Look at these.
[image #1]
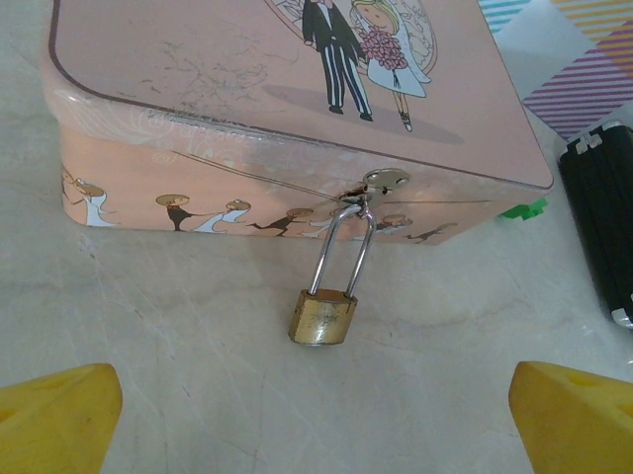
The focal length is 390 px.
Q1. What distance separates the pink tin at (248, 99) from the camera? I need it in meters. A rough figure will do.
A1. 0.13

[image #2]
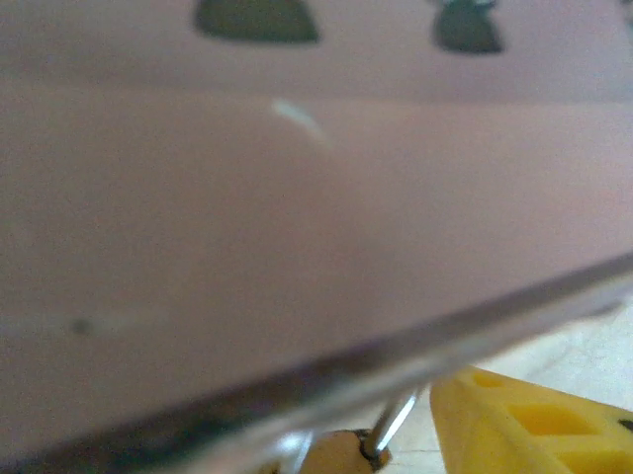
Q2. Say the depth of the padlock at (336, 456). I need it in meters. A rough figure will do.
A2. 0.09

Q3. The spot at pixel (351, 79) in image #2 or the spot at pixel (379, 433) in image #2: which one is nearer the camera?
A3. spot at pixel (379, 433) in image #2

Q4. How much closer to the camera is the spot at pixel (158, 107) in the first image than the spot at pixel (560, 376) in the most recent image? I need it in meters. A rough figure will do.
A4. 0.04

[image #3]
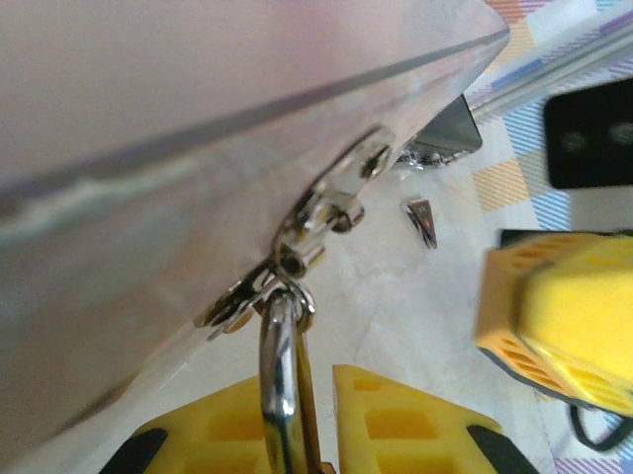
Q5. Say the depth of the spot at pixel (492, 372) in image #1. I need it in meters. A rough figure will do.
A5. 0.26

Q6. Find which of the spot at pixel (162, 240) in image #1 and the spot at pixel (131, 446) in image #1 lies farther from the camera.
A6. spot at pixel (162, 240) in image #1

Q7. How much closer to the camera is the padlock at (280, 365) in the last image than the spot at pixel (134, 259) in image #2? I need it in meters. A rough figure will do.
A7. 0.03

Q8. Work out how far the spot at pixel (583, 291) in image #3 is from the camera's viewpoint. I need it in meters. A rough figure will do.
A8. 0.10

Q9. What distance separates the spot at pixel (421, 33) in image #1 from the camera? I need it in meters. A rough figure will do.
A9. 0.21

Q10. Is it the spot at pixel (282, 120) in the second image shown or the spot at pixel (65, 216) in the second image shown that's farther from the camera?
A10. spot at pixel (282, 120) in the second image shown

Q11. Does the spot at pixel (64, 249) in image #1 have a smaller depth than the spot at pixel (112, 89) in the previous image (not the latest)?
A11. no

